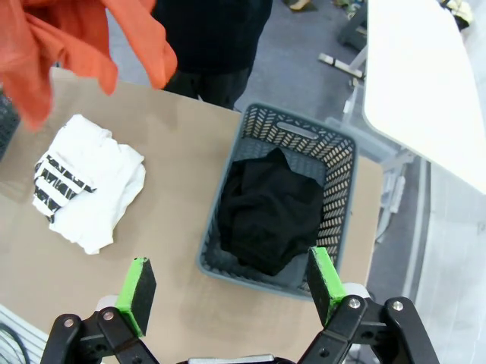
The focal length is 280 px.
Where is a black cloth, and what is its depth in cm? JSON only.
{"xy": [270, 208], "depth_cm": 40.5}
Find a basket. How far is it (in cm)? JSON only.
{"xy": [320, 152], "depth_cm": 55.7}
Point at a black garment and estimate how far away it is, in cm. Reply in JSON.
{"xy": [220, 90], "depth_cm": 83.3}
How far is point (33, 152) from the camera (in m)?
0.503
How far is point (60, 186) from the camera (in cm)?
43.9
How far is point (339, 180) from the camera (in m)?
0.506
